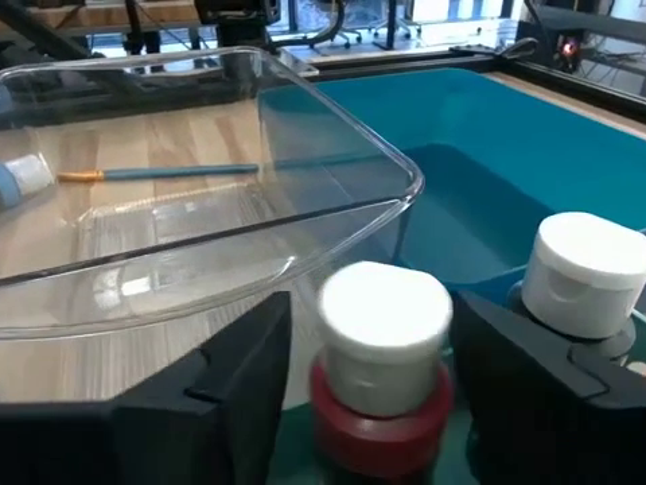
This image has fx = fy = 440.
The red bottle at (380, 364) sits 0.029 m from the gripper's fingertips.
